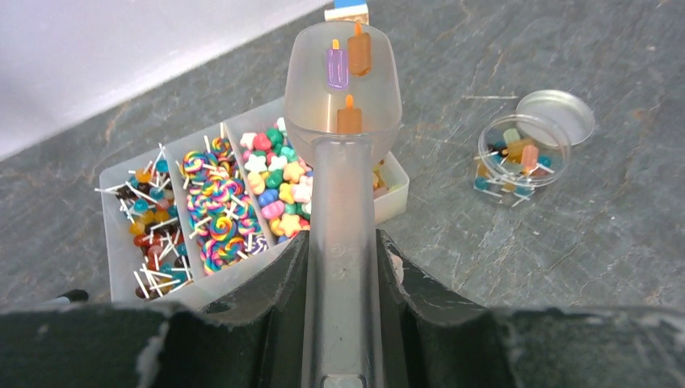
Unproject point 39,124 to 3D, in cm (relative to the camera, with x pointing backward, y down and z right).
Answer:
(-49.3, -10.0, -44.0)

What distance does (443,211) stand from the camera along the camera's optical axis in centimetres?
37.4

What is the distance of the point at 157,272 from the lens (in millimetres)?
348

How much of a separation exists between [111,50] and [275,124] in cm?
27.7

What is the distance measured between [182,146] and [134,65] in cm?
22.1

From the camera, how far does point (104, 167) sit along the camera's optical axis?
0.45 meters

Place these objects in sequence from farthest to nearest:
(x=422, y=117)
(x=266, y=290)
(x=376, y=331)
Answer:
(x=422, y=117), (x=376, y=331), (x=266, y=290)

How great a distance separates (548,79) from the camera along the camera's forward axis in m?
0.45

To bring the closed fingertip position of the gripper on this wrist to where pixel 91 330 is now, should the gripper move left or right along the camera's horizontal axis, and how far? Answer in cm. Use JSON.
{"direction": "left", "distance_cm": 2.3}

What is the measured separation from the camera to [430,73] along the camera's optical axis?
474 mm

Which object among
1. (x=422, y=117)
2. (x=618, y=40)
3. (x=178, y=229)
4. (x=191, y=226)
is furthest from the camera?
(x=618, y=40)

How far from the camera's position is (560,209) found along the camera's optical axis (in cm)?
36.1

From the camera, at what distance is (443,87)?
46.0 cm

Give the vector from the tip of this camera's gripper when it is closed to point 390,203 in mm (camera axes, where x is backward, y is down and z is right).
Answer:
(-193, -11, 44)

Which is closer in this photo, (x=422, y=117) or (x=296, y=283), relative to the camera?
(x=296, y=283)

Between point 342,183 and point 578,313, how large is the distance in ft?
0.36

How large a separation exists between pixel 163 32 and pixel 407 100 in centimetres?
36.3

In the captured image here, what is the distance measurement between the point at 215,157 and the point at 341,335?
0.34 m

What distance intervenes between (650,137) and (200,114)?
0.56 m

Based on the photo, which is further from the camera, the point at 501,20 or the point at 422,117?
the point at 501,20

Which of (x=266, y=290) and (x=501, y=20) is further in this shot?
(x=501, y=20)

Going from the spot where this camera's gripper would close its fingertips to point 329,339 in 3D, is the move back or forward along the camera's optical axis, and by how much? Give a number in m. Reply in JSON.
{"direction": "back", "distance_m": 0.040}

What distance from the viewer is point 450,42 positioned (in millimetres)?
502

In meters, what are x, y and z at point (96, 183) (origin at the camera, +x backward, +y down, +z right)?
(-0.439, -0.015, -0.319)

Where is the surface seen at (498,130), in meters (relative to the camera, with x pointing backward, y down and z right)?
(-0.417, -0.077, 0.180)

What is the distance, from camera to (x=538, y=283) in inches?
12.91

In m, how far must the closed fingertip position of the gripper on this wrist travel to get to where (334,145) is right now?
0.04
